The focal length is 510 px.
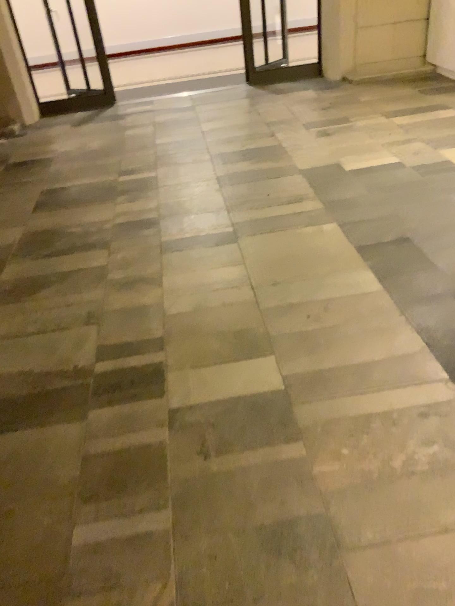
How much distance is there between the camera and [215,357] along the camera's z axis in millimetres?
2113

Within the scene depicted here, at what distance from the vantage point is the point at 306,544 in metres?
1.41

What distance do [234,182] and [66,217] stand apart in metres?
1.20

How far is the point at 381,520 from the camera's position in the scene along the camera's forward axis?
1.45 m

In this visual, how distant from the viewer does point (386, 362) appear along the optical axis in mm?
1982

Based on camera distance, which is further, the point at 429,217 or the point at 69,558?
the point at 429,217

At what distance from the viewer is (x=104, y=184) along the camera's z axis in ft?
12.8

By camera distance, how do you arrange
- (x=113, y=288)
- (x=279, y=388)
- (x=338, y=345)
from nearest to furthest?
1. (x=279, y=388)
2. (x=338, y=345)
3. (x=113, y=288)

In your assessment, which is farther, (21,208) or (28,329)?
(21,208)

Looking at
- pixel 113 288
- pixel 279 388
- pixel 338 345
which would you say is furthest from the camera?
pixel 113 288

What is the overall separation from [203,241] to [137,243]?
404 mm

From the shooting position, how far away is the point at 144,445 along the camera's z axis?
1.77 m

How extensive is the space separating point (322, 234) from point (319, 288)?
555 mm

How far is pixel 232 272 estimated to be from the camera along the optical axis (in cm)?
266

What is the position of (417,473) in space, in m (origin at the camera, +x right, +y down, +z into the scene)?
(0.59, 0.54, 1.56)

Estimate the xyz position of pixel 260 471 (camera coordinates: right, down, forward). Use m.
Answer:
(0.11, 0.56, 1.63)

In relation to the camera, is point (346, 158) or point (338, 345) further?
point (346, 158)

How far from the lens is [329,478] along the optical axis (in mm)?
1579

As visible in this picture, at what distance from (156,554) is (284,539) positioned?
36 cm

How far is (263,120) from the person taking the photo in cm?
488

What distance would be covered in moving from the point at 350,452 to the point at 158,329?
3.41ft

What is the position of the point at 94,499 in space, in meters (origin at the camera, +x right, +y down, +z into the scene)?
(-0.42, 0.64, 1.61)

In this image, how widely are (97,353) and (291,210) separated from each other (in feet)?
5.20
